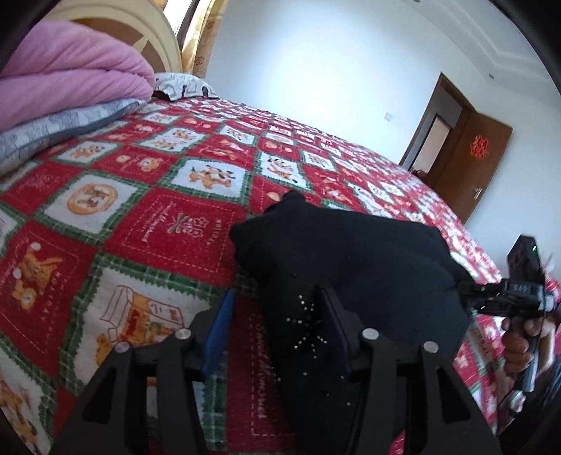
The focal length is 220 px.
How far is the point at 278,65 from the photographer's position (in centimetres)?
158.7

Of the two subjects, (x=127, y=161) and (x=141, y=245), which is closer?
(x=141, y=245)

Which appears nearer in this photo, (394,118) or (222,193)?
(222,193)

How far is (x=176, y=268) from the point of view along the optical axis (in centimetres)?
12.3

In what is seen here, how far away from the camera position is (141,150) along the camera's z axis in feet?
0.75

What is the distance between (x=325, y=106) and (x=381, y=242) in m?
2.23

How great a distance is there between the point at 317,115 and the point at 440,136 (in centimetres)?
324.8

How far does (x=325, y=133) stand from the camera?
1114 millimetres

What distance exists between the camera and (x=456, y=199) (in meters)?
1.97

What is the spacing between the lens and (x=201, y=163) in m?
0.24

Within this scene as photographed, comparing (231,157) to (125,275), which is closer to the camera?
(125,275)

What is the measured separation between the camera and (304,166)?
1.318 feet

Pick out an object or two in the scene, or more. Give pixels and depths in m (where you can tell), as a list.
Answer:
- red patterned bedspread (168,224): 0.149 m
- pink quilt (70,77)
- brown door (470,168)
- patterned pillow (182,86): 0.644 m
- black pants (351,266): 0.134 m
- grey blanket (53,130)

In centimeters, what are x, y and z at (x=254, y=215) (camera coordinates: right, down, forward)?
(-1.7, -2.2, 19.6)

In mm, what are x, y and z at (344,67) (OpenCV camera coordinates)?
(719, -1745, 1573)

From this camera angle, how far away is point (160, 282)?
112 mm

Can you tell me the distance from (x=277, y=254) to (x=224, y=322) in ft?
0.15

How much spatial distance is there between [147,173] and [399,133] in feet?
8.80
